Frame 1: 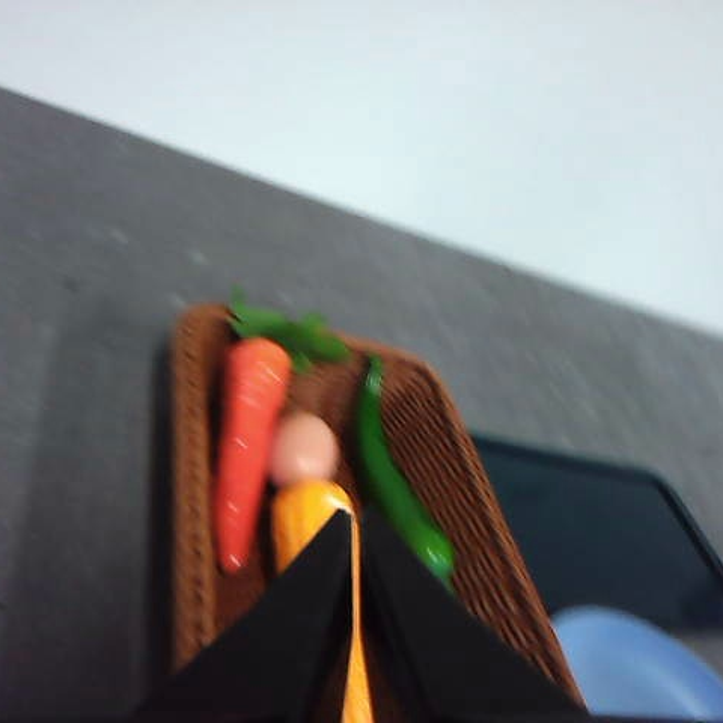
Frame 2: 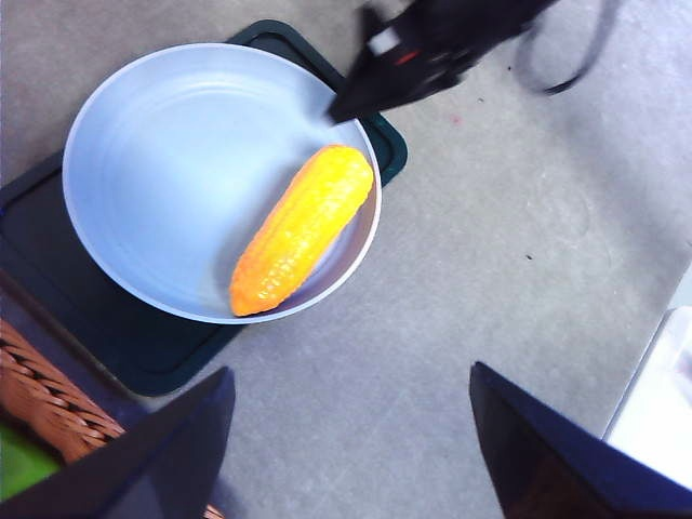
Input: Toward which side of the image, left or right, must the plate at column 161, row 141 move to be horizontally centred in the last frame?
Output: right
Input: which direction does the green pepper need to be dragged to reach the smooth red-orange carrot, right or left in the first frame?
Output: left
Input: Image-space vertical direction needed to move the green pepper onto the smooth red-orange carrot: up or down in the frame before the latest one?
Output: up
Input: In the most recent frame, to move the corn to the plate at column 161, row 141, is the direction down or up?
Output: up
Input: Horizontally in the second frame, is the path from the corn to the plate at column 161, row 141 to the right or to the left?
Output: left
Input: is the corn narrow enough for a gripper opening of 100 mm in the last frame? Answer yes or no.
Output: yes
